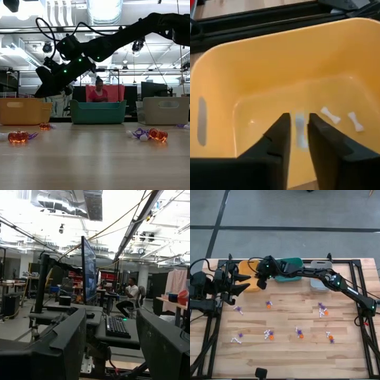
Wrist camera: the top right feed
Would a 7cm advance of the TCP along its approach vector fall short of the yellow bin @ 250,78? Yes
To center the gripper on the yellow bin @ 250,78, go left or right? Going by the photo, left.
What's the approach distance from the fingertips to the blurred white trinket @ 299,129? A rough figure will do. 7cm more.
